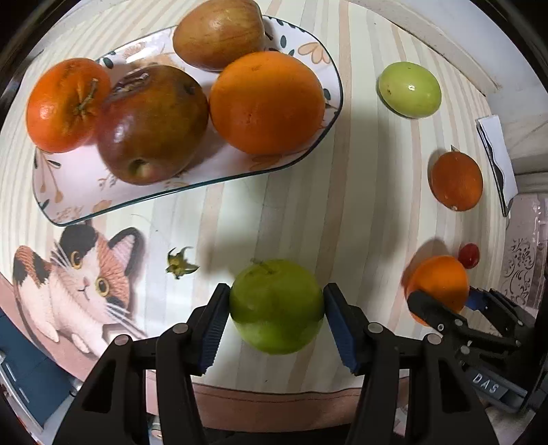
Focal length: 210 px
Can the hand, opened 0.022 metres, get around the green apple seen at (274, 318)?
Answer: nope
